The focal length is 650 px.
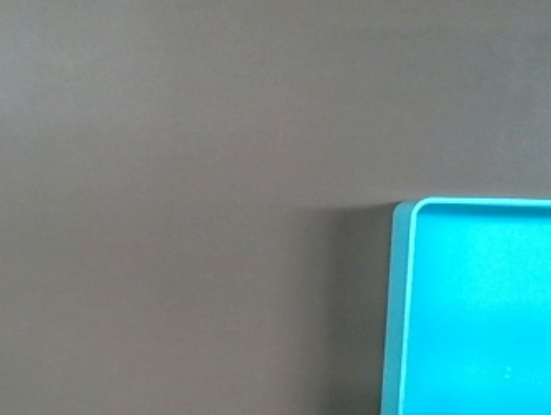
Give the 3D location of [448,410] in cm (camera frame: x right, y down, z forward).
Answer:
(15.5, 18.3, 57.9)

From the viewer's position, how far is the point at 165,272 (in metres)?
0.561

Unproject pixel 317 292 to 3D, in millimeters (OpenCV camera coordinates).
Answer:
(36, 75, 568)

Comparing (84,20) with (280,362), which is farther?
(280,362)

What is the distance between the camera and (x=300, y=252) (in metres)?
0.564

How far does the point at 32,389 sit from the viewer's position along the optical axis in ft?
1.855

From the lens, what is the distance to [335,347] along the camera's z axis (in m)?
0.573

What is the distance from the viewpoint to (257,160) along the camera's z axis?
0.556 meters

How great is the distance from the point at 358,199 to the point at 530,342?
19.8 centimetres

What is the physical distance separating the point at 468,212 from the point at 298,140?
0.514 feet

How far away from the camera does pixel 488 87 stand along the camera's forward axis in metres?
0.559

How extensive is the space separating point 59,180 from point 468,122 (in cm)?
35.1

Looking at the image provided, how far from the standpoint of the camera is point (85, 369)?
56.6 centimetres

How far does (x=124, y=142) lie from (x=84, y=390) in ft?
0.750

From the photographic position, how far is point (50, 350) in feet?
1.846

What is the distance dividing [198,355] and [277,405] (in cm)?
8.5

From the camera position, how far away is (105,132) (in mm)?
548

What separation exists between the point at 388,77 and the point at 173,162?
19.3 cm

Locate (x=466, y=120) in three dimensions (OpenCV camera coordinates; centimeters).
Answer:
(15.8, -7.1, 56.0)
